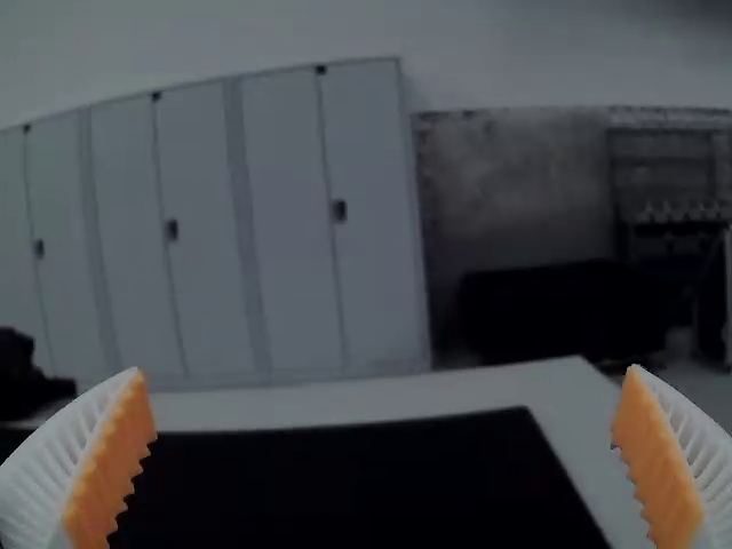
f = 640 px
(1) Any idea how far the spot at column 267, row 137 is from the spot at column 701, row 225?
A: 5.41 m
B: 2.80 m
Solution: B
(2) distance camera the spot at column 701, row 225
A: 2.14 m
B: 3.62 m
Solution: B
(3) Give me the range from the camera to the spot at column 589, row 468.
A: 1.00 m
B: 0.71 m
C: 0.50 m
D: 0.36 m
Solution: B
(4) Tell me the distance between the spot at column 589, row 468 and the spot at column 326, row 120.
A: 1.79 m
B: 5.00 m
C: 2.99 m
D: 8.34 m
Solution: C
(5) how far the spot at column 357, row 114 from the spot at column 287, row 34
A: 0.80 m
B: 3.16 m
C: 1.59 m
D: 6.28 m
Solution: A
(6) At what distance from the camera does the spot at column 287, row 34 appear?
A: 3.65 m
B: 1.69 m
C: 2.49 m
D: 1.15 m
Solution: A
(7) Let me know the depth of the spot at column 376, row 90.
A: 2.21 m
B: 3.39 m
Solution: B
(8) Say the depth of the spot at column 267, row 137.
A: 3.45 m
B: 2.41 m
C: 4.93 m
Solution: A
